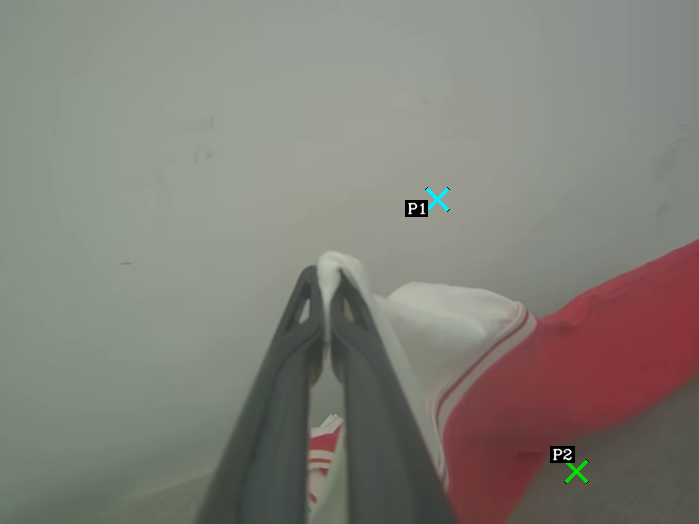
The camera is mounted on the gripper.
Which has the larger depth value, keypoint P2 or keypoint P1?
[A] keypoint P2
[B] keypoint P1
B
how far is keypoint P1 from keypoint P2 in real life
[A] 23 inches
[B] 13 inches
B
